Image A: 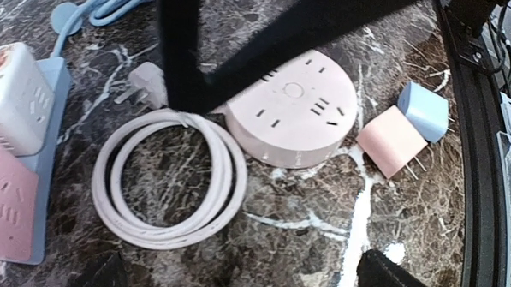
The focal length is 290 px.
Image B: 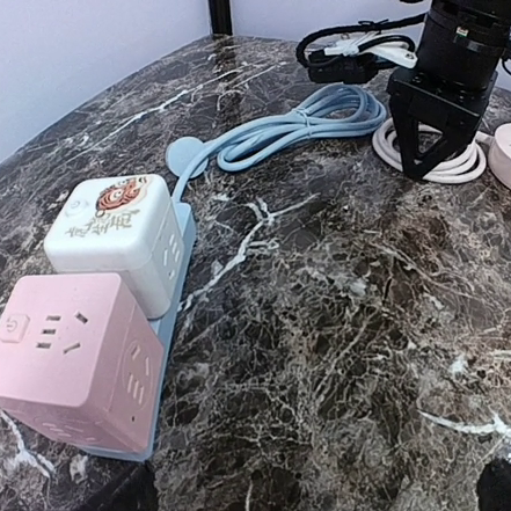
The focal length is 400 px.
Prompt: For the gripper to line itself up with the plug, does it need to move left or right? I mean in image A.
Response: left

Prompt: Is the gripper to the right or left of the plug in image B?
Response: right

